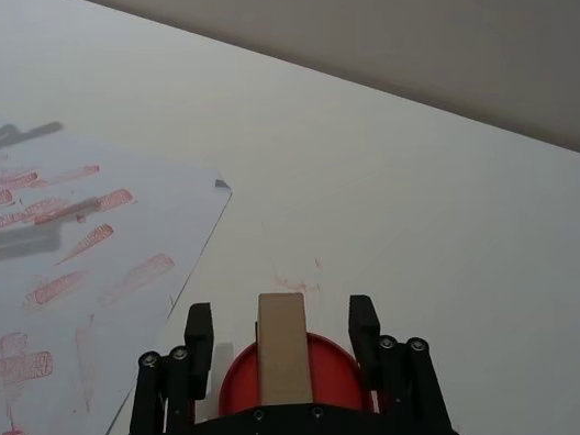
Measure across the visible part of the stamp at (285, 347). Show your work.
Physical size ~ 1.8 cm
Opposite edges: (257, 350), (308, 346)
Apparent size = sqrt((308 - 257)**2 + (350 - 346)**2) = 51 px
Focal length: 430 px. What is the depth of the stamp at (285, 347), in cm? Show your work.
Depth = focal length * physical size / apparent size = 430 * 1.8 / 51 = 15.2 cm
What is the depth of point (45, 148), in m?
0.30
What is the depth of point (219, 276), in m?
0.24
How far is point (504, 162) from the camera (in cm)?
29.6
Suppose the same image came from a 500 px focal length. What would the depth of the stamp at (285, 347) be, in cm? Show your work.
Depth = focal length * physical size / apparent size = 500 * 1.8 / 51 = 17.6 cm
